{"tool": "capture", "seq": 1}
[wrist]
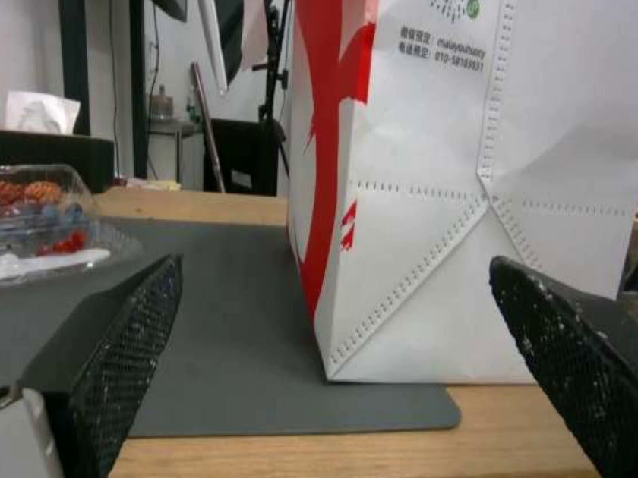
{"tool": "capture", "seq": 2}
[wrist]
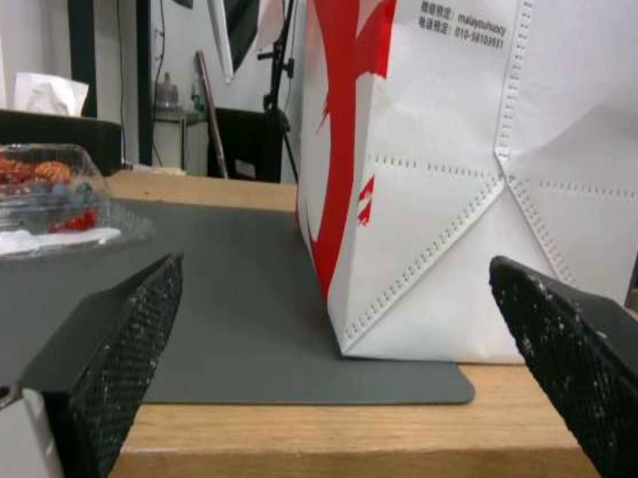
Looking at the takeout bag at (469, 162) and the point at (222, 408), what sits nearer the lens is the point at (222, 408).
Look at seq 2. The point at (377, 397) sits 20.0 centimetres from the camera.
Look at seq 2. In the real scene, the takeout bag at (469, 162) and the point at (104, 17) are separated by 121.8 centimetres, point to point.
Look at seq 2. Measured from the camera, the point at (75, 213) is 40.4 centimetres away.
